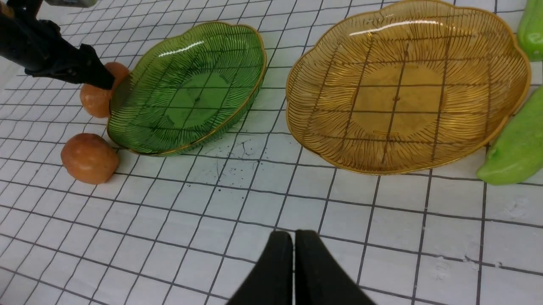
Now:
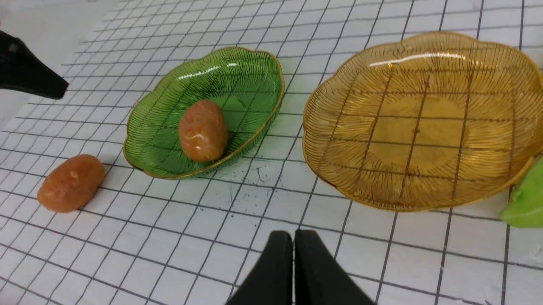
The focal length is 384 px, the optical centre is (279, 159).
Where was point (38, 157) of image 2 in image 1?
[20, 142]
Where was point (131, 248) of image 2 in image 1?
[119, 226]
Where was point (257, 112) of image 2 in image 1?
[240, 87]
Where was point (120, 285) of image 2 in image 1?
[110, 263]
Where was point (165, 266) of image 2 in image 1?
[155, 241]
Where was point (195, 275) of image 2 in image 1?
[185, 248]
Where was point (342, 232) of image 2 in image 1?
[328, 199]
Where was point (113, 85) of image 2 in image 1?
hidden
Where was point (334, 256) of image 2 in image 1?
[320, 222]
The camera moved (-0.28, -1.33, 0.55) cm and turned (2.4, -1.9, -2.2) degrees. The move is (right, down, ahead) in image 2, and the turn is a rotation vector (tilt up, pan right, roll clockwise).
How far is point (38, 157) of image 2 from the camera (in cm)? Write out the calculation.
In image 1: (20, 142)
Lens distortion: small
Corrected for the turn = (20, 142) rotated by (-2.4, 1.9, 2.2) degrees = (39, 149)
Shift in y = 149 - 157 = -8 px, too small to triangulate
Depth ~ 67.6 cm
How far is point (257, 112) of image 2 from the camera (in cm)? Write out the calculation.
In image 1: (240, 87)
Lens distortion: small
Corrected for the turn = (240, 87) rotated by (-2.4, 1.9, 2.2) degrees = (256, 103)
Shift in y = 103 - 112 = -9 px, too small to triangulate
Depth ~ 55.0 cm
